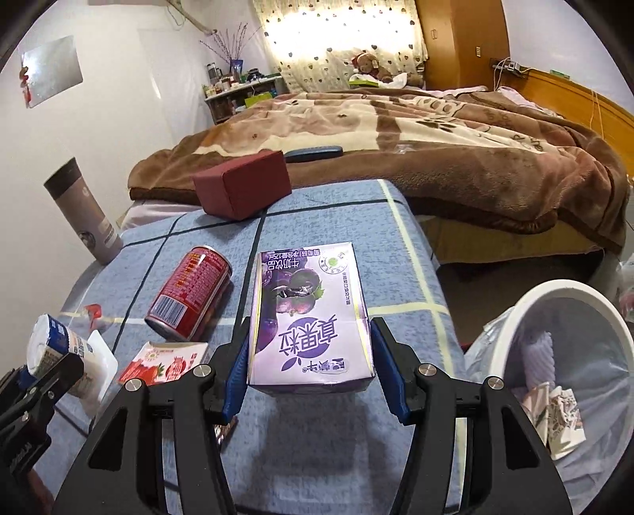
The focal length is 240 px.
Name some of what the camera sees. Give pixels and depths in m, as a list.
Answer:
- red drink can (189, 292): 0.174 m
- purple drink carton (311, 313): 0.100 m

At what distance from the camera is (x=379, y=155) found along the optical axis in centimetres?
48.8

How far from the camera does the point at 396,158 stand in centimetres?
45.8

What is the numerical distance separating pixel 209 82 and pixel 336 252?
8.385 ft

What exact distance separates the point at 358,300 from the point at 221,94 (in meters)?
2.358

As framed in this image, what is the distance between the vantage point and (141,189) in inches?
20.94

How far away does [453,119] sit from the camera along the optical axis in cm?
68.0

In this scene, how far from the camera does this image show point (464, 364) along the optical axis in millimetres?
136

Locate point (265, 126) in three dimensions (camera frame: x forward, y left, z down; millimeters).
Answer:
(775, 164, -492)

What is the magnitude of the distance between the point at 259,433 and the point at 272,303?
9.8 cm

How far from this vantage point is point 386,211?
10.28 inches

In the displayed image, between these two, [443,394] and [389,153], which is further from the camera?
[389,153]

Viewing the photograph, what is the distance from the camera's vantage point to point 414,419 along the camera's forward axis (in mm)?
60

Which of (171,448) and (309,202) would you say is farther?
(309,202)

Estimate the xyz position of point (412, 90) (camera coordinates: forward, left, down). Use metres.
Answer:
(1.136, -0.628, -1.064)

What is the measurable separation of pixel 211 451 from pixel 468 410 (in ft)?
0.261

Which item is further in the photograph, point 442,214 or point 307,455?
point 442,214

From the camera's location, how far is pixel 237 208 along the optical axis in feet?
0.912
